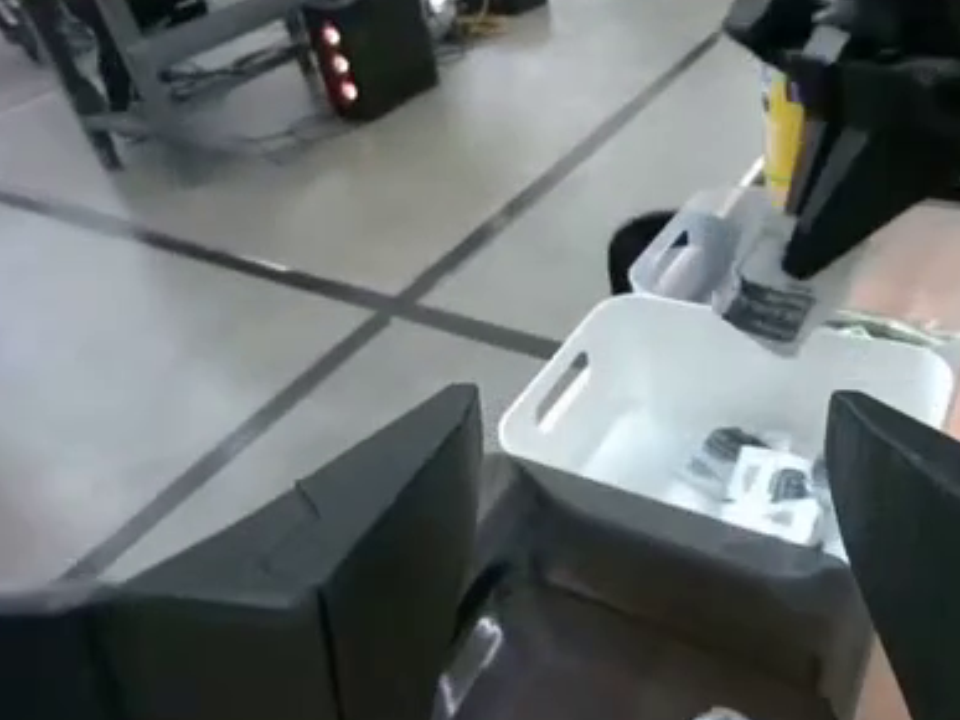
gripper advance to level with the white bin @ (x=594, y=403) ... 32 centimetres
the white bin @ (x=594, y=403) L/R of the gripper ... left
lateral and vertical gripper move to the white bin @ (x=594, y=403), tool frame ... 1 centimetre to the left and 16 centimetres down
